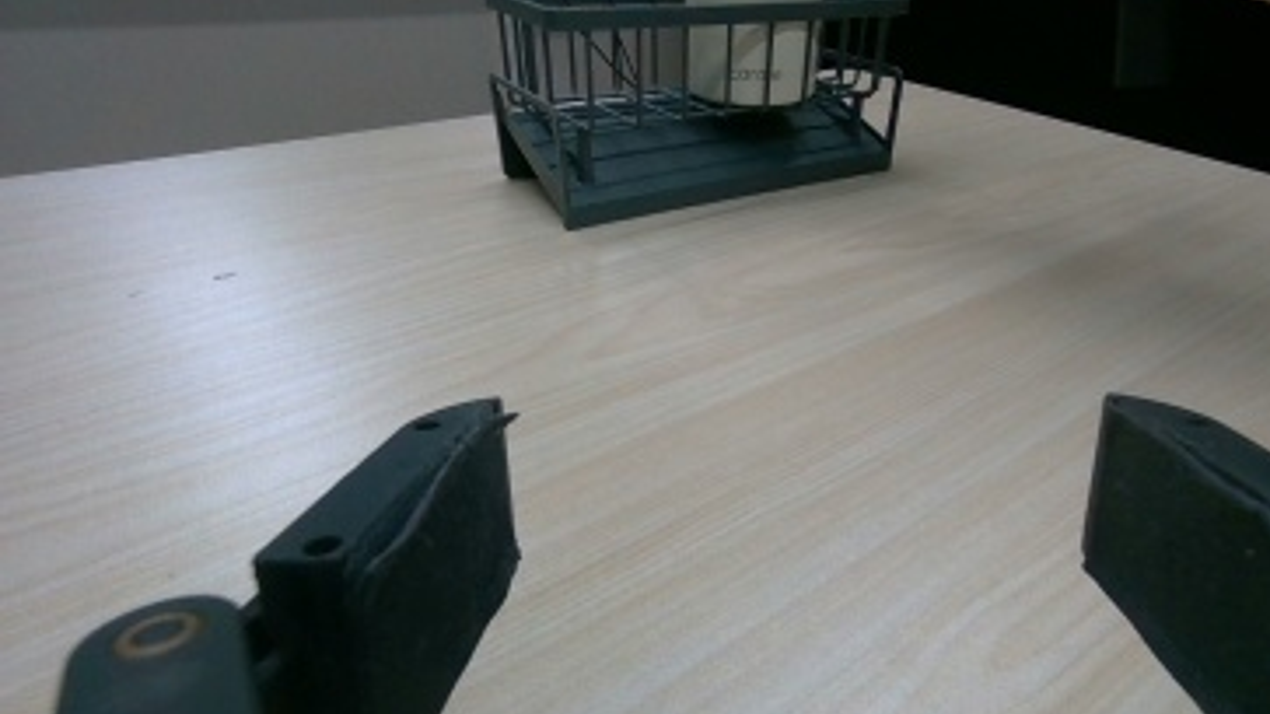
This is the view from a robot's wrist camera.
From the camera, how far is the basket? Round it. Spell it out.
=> Forty-five centimetres
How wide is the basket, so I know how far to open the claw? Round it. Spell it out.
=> Ten centimetres
